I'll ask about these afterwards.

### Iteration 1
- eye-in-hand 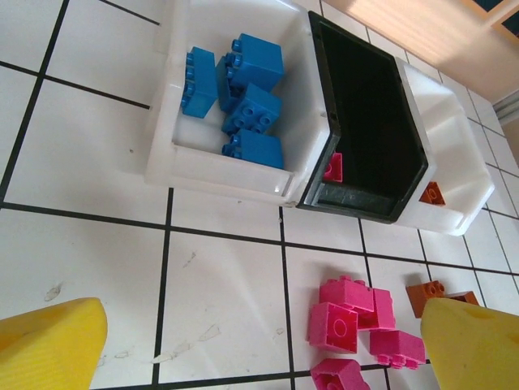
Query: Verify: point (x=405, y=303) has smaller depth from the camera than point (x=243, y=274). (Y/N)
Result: N.
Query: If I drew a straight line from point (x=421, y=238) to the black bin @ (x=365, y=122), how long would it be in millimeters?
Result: 155 mm.
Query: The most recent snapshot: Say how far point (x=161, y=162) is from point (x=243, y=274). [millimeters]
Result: 105 mm.
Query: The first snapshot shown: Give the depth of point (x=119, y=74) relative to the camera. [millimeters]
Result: 259 mm.

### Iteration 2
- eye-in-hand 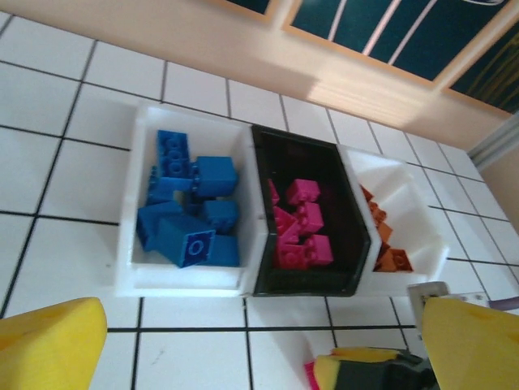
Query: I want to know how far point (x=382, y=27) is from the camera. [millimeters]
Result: 504 mm.
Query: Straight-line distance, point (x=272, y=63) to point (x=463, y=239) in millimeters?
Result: 441 mm.
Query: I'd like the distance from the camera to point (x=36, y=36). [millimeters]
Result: 418 mm.
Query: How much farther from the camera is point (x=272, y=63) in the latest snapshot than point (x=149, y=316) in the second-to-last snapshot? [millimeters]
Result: 329 mm.
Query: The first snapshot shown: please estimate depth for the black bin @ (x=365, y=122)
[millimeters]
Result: 361 mm.
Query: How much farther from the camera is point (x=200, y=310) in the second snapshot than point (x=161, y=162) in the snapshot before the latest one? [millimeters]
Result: 99 mm.
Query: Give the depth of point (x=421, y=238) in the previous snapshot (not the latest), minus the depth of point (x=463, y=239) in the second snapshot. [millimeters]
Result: -162 mm.
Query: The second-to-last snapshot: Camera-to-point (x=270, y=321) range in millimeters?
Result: 243 mm.
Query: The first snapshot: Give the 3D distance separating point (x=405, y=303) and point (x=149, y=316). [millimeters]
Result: 253 mm.
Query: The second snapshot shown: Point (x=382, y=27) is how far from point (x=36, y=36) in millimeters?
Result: 500 mm.
